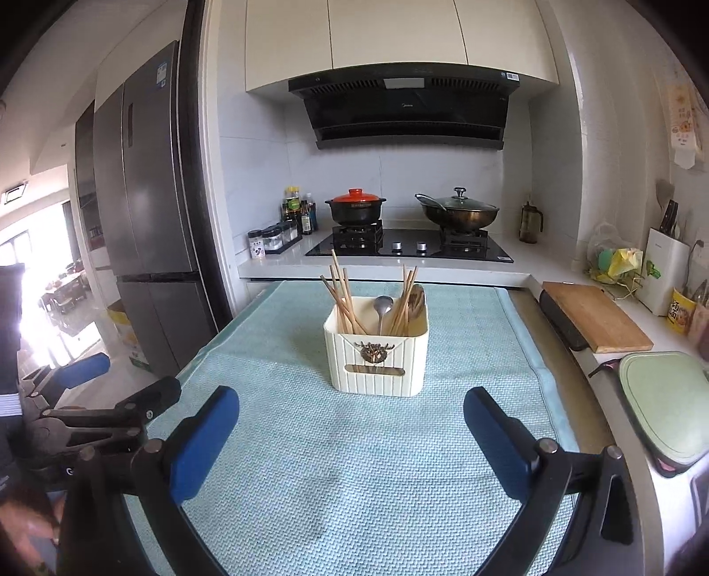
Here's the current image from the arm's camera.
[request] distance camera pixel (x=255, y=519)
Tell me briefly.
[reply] Close to 0.249 meters.
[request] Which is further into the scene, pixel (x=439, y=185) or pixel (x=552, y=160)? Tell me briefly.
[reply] Probably pixel (x=439, y=185).
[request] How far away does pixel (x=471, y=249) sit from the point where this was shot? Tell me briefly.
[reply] About 0.936 meters from the camera.
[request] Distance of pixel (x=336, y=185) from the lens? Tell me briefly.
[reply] Depth: 1.296 meters.
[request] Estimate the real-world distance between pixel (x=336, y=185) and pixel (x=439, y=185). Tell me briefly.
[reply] Just about 0.520 meters.
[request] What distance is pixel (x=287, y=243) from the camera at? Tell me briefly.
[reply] Estimated at 1.130 meters.
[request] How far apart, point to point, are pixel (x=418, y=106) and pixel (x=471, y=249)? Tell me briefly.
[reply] I get 0.648 meters.
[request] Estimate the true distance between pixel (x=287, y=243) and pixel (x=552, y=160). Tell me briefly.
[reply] Just about 1.216 meters.
